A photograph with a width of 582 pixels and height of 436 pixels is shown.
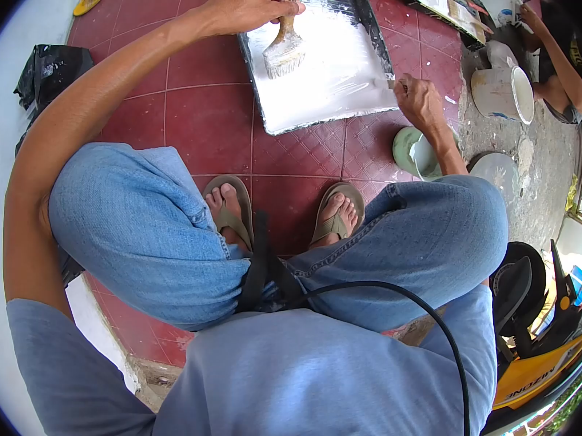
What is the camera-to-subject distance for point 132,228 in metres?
0.132

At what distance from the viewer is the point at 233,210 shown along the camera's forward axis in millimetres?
459

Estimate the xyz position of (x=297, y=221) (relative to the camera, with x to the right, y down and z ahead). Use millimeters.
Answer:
(15, 8, 522)

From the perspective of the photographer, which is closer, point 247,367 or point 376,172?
point 247,367

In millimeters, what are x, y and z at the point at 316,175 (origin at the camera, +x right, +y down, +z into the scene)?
(57, -94, 490)

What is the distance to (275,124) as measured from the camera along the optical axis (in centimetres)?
37.6

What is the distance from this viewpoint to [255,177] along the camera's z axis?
0.476 meters

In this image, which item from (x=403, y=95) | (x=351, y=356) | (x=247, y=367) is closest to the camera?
(x=247, y=367)

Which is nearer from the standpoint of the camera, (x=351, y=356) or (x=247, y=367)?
(x=247, y=367)

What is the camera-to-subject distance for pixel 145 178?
0.515 feet

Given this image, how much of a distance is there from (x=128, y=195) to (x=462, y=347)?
33.9 cm

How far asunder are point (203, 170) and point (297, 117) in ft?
0.749

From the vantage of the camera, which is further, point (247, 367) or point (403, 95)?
point (403, 95)

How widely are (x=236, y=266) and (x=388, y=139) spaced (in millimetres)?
433

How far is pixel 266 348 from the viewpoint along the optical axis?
0.180 m

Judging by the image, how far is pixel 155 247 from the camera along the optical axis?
15.2cm

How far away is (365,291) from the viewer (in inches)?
8.40

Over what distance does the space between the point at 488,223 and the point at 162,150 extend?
1.079 feet

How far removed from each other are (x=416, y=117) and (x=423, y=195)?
18.5cm

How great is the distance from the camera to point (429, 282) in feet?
0.528

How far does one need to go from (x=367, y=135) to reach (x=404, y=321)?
39.7 cm

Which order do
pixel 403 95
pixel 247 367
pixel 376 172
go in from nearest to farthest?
pixel 247 367 < pixel 403 95 < pixel 376 172

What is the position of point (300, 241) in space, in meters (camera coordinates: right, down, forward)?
(0.023, 0.058, 0.543)
